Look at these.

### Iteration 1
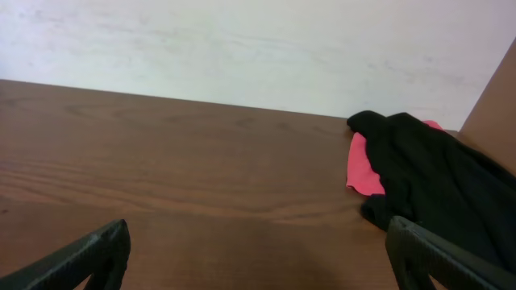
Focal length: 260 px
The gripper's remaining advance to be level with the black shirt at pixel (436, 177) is 29 cm.

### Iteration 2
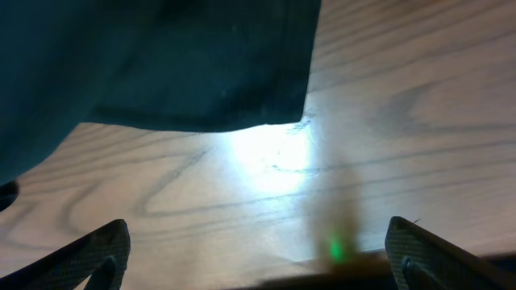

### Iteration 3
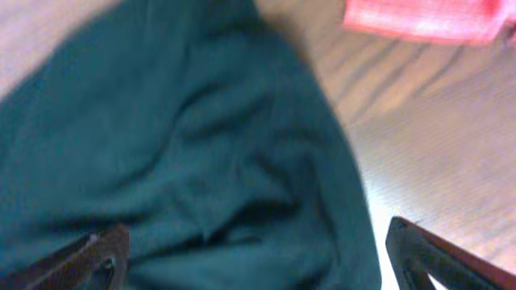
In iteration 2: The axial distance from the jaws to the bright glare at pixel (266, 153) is 11 cm.
